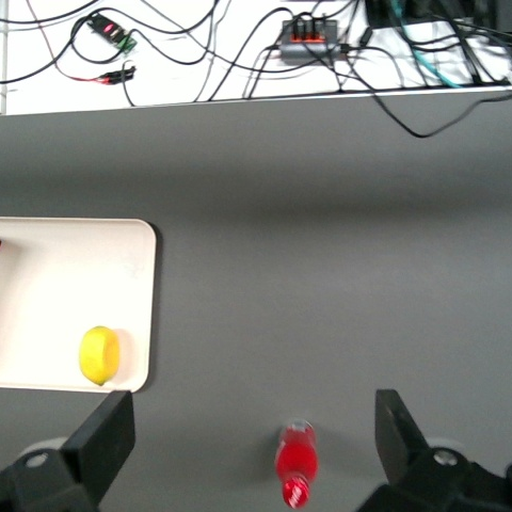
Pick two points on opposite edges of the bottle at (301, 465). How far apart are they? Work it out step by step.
Real size ≈ 5.2 cm
Opposite edges: (275, 465), (318, 465)
Size in pixels = 318 − 275 = 43 px
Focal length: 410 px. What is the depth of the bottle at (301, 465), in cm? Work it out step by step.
Depth = focal length × real size / size in pixels = 410 × 5.2 / 43 = 49.6 cm
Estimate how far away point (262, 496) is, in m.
0.601
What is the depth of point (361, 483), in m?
0.596
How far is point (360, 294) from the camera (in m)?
0.625
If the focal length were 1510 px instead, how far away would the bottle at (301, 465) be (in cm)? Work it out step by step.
Depth = focal length × real size / size in pixels = 1510 × 5.2 / 43 = 182.6 cm
